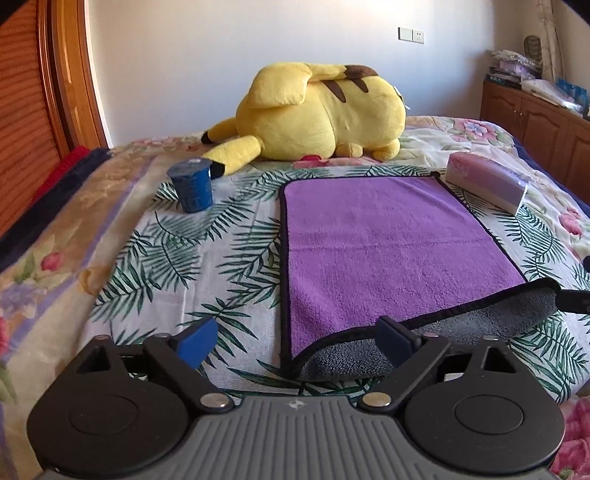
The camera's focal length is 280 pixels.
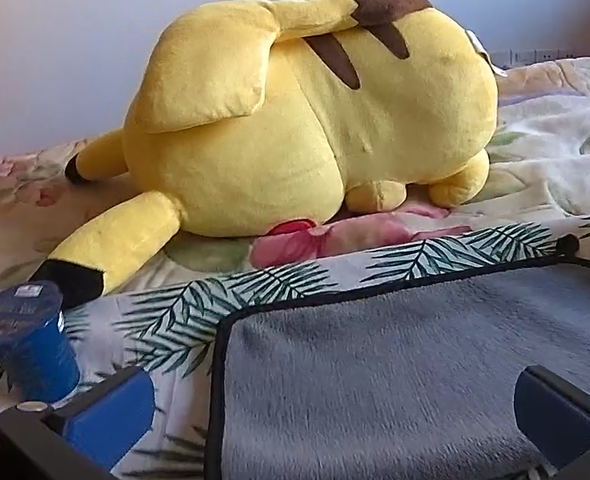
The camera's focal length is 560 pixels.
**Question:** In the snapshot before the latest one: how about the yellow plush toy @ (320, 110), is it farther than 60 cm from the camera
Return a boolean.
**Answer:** False

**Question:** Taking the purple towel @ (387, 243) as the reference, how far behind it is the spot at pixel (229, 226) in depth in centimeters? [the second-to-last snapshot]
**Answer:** 4.9 cm.

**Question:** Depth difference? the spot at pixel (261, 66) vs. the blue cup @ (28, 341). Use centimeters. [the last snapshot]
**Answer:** 16.5 cm.

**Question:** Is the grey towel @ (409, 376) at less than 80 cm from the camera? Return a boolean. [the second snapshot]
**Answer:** True

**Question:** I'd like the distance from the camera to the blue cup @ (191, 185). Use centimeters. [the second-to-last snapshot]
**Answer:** 35.3 cm.

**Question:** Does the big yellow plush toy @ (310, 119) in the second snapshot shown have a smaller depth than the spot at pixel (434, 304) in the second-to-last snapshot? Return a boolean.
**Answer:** False

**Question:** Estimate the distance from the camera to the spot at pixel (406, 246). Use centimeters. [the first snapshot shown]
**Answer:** 30.0 cm.

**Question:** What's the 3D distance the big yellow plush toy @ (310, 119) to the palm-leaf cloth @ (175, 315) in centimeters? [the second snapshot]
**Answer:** 22.2 cm.

